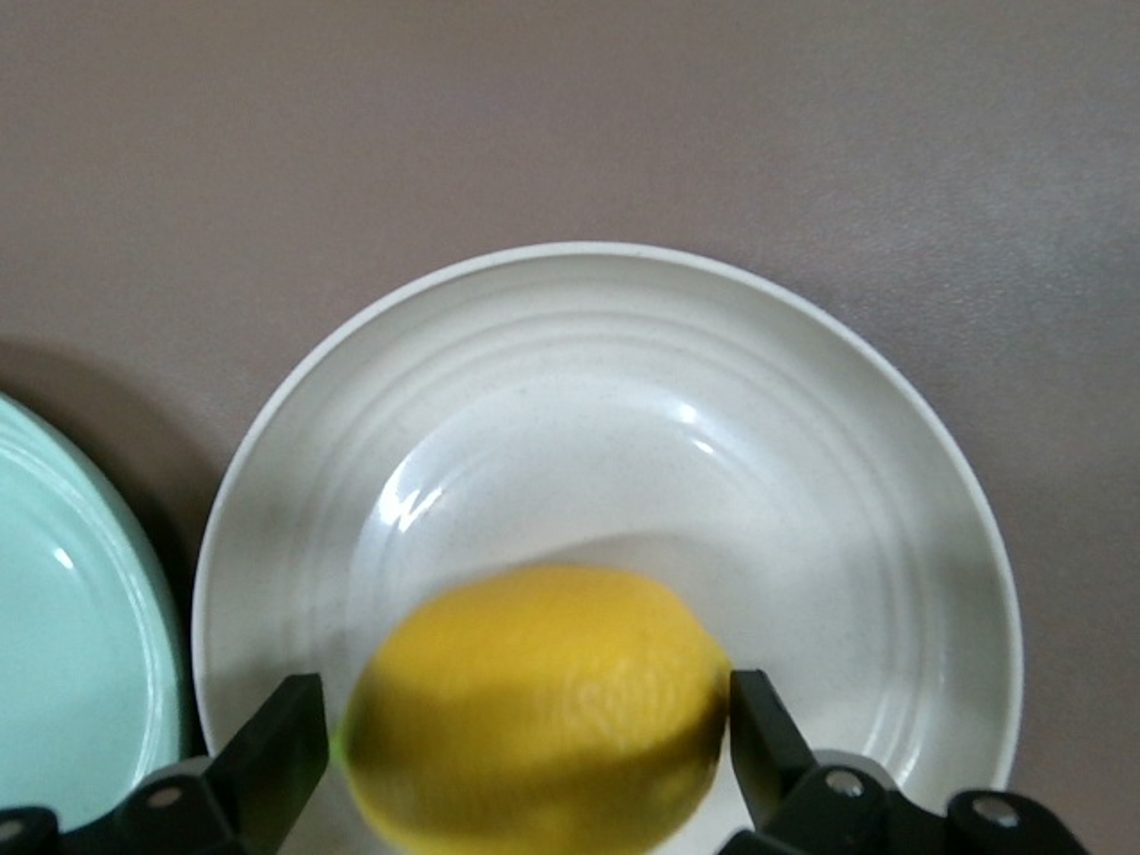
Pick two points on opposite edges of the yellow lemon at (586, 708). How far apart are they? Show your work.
True span: about 8.1 cm
Endpoints: (346, 708), (727, 708)
Span in pixels = 727 - 346 = 381 px
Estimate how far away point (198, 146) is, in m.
0.194
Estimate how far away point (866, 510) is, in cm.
16.3
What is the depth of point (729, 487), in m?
0.171
